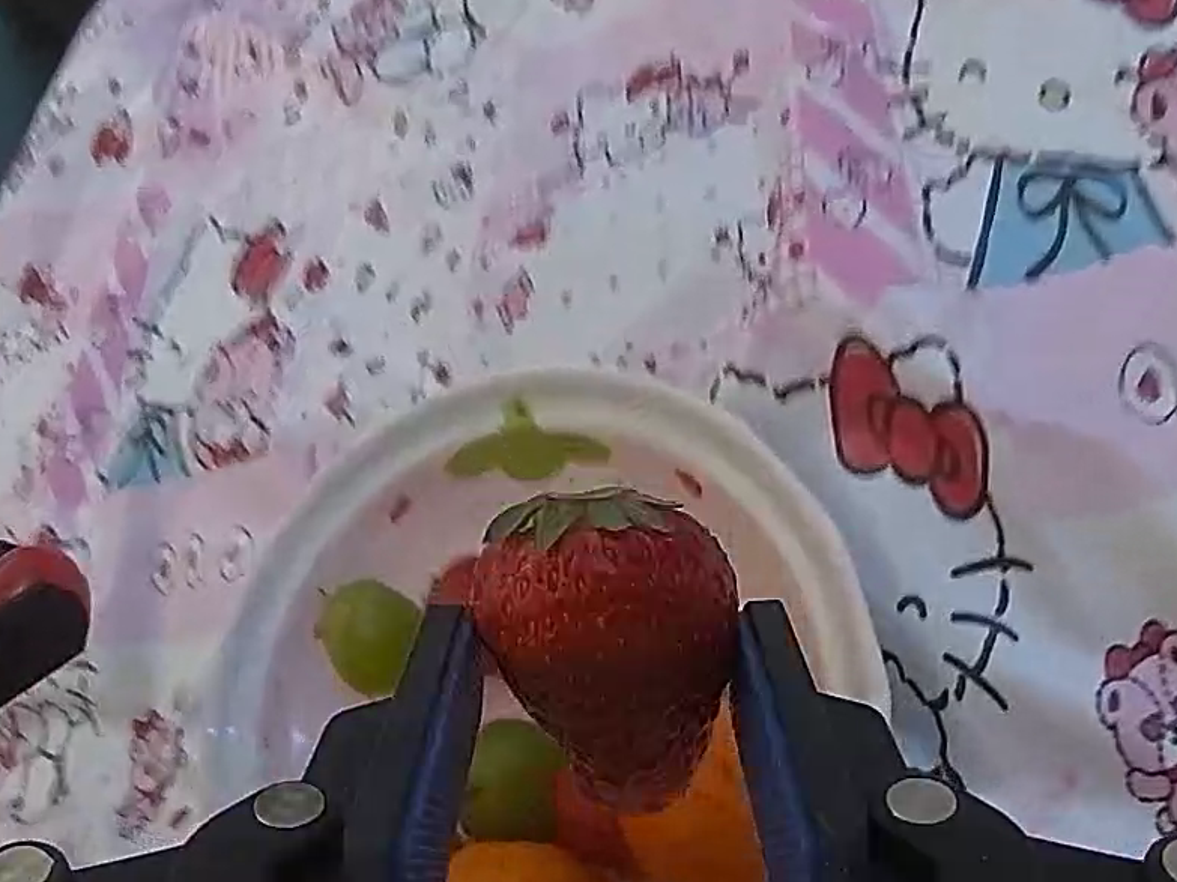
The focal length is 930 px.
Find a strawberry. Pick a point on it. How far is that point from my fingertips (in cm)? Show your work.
Where the fingertips would meet: at (612, 650), depth ≈ 12.9 cm
Strawberry: at (609, 645), depth ≈ 11.1 cm
Forward = object depth - fingertip depth = 11.1 - 12.9 = -1.8 cm
Right of the fingertips ≈ -0.1 cm
Down from the fingertips ≈ -0.6 cm
Distance = sqrt(forward^2 + right^2 + down^2) = sqrt((-1.8)^2 + (-0.1)^2 + (-0.6)^2) = 1.9 cm
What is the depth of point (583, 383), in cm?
24.2
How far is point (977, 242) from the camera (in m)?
0.209
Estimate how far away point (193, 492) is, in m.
0.310
